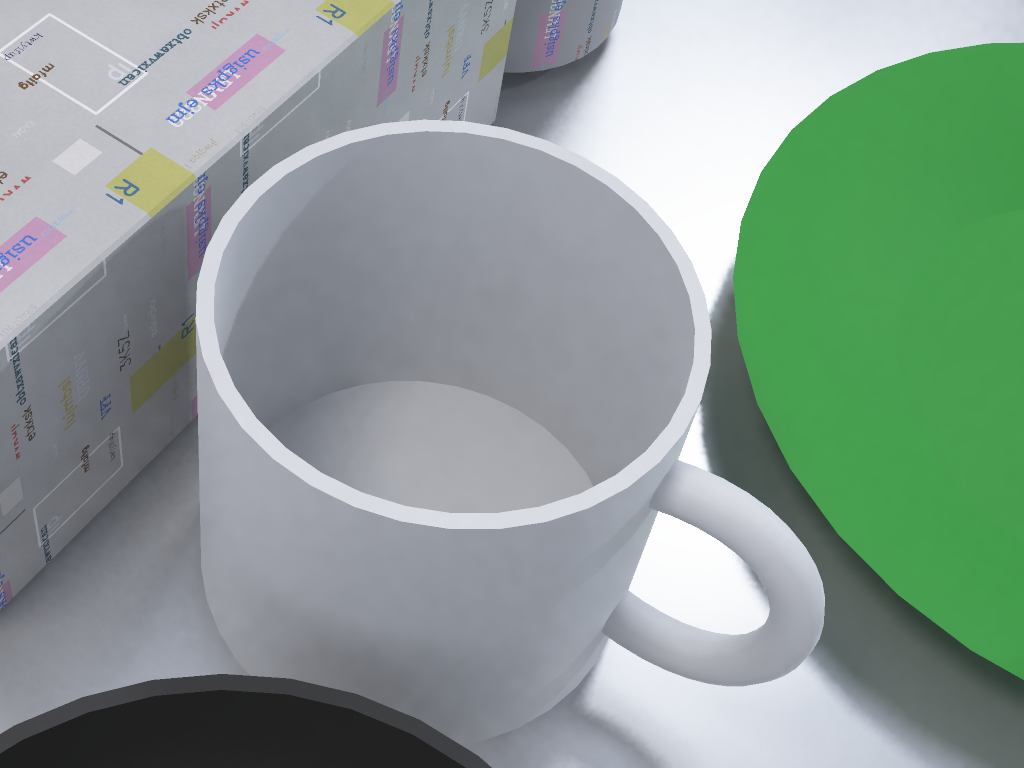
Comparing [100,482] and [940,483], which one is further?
[940,483]

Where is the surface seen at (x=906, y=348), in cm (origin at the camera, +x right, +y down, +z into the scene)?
(9.5, -0.9, 41.7)

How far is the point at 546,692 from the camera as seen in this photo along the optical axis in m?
0.343

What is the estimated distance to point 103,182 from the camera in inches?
12.53

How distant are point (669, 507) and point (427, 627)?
4.7 cm

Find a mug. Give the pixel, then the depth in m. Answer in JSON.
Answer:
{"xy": [461, 394], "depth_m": 0.392}

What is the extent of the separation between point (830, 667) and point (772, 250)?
102mm

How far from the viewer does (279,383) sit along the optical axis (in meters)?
0.369

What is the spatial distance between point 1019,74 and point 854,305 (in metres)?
0.093

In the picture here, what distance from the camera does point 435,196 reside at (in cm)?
34.2

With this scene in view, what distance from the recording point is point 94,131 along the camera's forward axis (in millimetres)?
325

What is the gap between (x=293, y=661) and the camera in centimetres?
32.9

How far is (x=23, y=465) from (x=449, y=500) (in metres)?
0.093

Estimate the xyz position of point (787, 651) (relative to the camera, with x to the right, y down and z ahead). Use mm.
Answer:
(50, 48, 314)

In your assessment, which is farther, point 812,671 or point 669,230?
point 812,671

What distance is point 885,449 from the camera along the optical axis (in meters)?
0.392

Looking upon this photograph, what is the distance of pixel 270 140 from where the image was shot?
34.1 centimetres

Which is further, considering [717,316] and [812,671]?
[717,316]
